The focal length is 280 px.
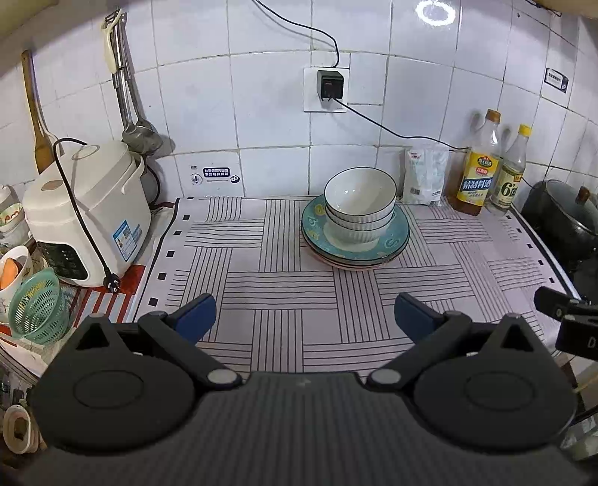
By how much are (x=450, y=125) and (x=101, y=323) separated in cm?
67.0

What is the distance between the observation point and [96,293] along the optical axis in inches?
15.79

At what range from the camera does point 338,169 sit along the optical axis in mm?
605

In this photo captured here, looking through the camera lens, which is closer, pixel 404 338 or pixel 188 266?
pixel 404 338

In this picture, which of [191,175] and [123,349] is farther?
[191,175]

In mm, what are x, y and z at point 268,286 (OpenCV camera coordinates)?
(-53, 81, 447)

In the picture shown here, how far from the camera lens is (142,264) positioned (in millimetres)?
466

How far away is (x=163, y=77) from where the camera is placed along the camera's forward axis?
1.410 feet

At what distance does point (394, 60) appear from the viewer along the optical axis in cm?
44.3

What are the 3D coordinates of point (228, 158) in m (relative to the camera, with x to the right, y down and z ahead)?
(-0.153, -0.162, 0.565)

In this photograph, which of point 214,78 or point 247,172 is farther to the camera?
point 247,172

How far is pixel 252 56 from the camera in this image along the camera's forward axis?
430mm

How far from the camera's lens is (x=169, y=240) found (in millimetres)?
518

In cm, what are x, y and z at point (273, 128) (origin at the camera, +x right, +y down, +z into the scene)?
(-5.6, -21.2, 53.2)

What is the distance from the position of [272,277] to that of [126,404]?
41.9cm

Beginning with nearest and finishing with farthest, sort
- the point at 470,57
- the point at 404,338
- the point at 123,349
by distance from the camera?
the point at 123,349
the point at 404,338
the point at 470,57

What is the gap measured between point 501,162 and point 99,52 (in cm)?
94.2

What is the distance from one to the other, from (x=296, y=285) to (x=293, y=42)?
42.6 cm

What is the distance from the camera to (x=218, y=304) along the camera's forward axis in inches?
16.35

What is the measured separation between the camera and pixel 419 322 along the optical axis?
0.353ft

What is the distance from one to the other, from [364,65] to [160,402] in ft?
1.831

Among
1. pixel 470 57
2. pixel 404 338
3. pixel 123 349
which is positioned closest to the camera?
pixel 123 349

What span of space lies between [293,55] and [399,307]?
0.475 m
